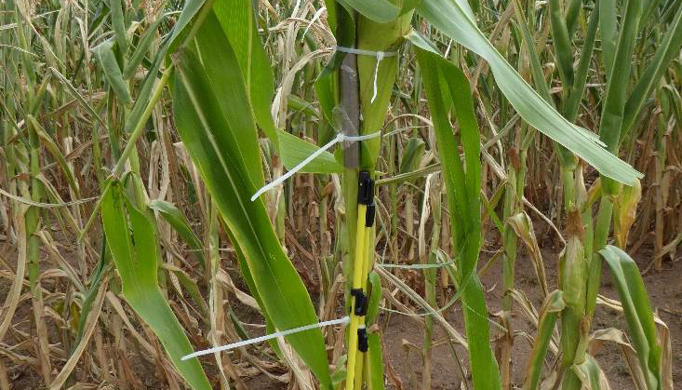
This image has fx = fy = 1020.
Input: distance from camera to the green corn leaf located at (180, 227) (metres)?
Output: 1.41
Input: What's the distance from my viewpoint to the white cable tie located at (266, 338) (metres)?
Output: 1.03
